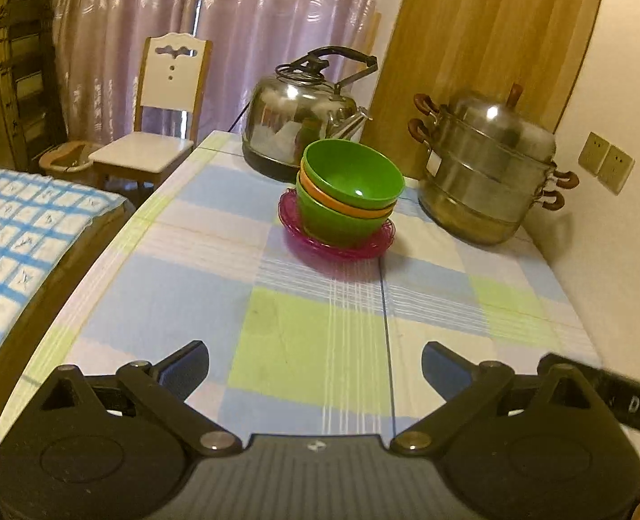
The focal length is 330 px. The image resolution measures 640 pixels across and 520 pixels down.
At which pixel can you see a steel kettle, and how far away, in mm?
(298, 114), 573 mm

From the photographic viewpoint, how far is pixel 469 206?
0.59 meters

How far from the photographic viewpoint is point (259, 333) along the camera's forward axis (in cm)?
36.1

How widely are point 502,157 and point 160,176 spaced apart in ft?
4.06

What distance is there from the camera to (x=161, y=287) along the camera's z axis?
14.56 inches

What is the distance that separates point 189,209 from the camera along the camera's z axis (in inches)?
19.78

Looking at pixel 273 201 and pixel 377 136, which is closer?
pixel 273 201

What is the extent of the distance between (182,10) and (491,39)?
138.7 centimetres

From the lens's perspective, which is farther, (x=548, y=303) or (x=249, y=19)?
(x=249, y=19)

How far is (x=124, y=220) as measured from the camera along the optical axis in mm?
992

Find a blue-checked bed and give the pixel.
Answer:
(15,239)

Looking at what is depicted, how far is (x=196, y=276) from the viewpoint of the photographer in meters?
0.40

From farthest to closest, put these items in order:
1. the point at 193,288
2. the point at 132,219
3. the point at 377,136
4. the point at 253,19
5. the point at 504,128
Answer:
the point at 253,19 → the point at 377,136 → the point at 504,128 → the point at 132,219 → the point at 193,288

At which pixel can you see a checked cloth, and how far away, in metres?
(306, 320), 0.394 metres

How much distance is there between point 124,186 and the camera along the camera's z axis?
4.899ft

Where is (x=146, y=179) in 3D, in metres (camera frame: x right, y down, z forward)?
(-0.727, -0.342, 1.246)

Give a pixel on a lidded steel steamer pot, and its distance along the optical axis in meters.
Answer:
(486,167), 0.547 meters

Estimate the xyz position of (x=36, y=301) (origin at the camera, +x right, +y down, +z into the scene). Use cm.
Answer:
(-67.7, 9.8, 58.3)

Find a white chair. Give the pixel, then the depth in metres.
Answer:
[154, 132], 1.557 metres

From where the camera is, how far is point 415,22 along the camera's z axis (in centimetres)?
58.6

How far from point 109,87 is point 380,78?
1578mm

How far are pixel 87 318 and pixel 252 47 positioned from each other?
4.868ft
